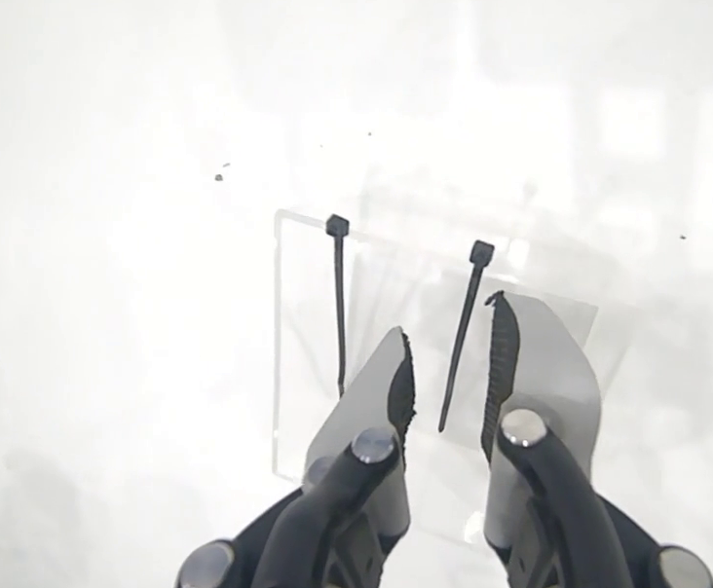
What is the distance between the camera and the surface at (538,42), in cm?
The surface at (538,42) sits about 11.1 cm away.
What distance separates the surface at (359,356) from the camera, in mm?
About 173 mm from the camera.
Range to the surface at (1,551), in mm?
It's roughly 391 mm from the lens.
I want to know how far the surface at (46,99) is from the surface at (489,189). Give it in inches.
I get 6.5 in.
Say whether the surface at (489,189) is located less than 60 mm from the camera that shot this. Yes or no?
No
